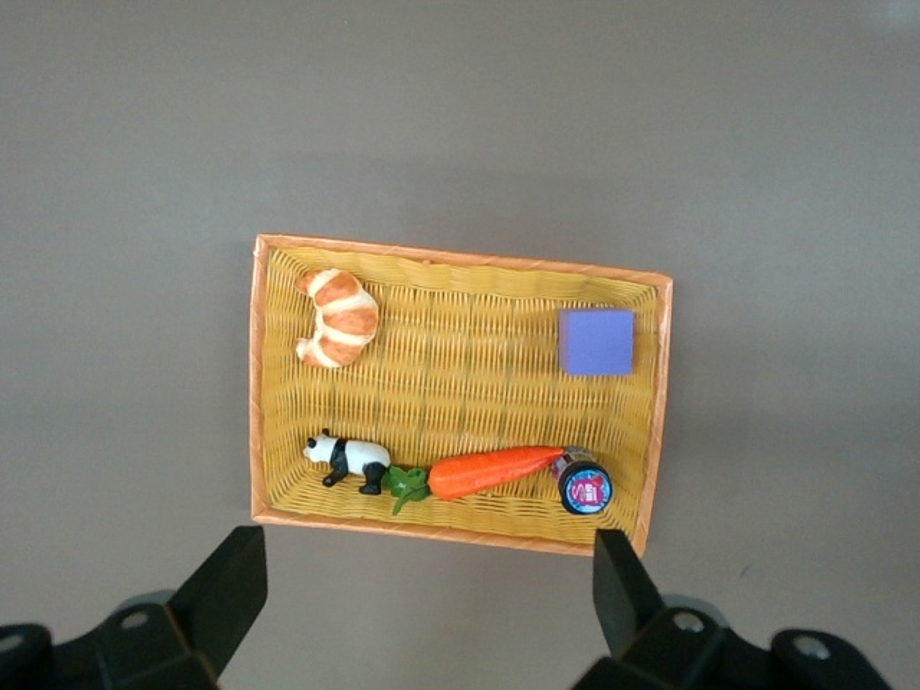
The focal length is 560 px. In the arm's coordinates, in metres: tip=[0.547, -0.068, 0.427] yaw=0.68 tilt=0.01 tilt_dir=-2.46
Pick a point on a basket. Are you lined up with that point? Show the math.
Basket: at (457, 374)
Spot straight below the gripper: (461, 374)
Offset right in the picture ≈ -0.004 m
Offset up in the picture ≈ 0.000 m
Picture right, in the arm's axes = (cos(yaw), sin(yaw)) = (cos(0.68), sin(0.68)) = (0.778, 0.629)
Picture up, in the arm's axes = (-sin(yaw), cos(yaw)) = (-0.629, 0.778)
Move = offset right × picture right + offset up × picture up = -0.004 × (0.778, 0.629) + 0.000 × (-0.629, 0.778) = (-0.003, -0.003) m
Target = tip + move = (0.547, -0.068) + (-0.003, -0.003) = (0.544, -0.071) m
Distance to move = √((-0.003)² + (-0.003)²) = 0.004 m
Lined up (within 0.02 m)? 0.004 < 0.02, so yes
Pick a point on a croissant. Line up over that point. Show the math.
Croissant: at (347, 309)
Spot straight below the gripper: (461, 374)
Offset right in the picture ≈ -0.108 m
Offset up in the picture ≈ 0.071 m
Picture right, in the arm's axes = (cos(yaw), sin(yaw)) = (cos(0.68), sin(0.68)) = (0.778, 0.629)
Picture up, in the arm's axes = (-sin(yaw), cos(yaw)) = (-0.629, 0.778)
Move = offset right × picture right + offset up × picture up = -0.108 × (0.778, 0.629) + 0.071 × (-0.629, 0.778) = (-0.129, -0.013) m
Target = tip + move = (0.547, -0.068) + (-0.129, -0.013) = (0.418, -0.081) m
Distance to move = √((-0.129)² + (-0.013)²) = 0.130 m
Lined up already (within 0.02 m)? 0.130 ≥ 0.02, so no
